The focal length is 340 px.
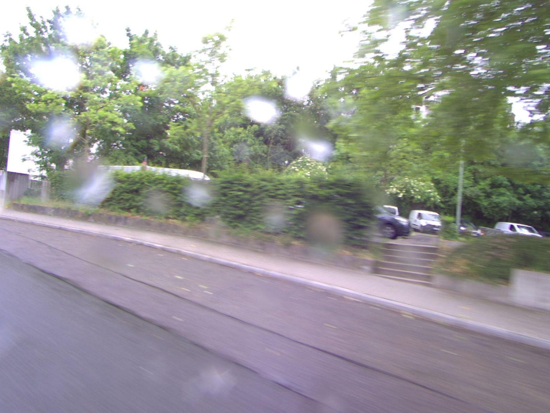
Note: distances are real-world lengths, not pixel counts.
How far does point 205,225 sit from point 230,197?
1.54 metres

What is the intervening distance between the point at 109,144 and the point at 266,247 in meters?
14.5

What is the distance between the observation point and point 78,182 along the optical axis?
52.4ft

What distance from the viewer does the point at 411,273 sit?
848cm

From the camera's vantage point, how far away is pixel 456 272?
7756 millimetres

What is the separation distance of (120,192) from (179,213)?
3.15 m

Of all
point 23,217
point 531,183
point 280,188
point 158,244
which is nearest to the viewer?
point 531,183

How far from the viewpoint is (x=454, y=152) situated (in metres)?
9.33

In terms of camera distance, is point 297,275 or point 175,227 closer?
point 297,275

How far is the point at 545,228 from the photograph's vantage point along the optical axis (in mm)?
31216

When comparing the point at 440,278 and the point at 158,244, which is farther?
the point at 158,244

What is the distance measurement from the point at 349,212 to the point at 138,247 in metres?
6.18

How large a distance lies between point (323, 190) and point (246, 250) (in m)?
3.00

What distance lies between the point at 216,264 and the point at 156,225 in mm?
5354

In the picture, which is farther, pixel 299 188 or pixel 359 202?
pixel 299 188

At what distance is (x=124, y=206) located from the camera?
562 inches

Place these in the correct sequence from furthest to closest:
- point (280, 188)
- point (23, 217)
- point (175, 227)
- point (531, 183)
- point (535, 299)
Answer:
point (23, 217) > point (175, 227) > point (280, 188) > point (531, 183) > point (535, 299)

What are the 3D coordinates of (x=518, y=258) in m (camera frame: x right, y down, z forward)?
(5.37, 1.11, 7.22)

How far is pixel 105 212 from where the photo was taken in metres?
14.5

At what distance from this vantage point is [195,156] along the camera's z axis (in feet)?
75.6

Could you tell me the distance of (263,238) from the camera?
10733mm

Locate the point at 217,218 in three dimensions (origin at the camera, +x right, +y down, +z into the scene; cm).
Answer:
(-214, 44, 1270)

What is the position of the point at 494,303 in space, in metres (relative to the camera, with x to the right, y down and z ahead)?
(4.72, 2.00, 7.05)
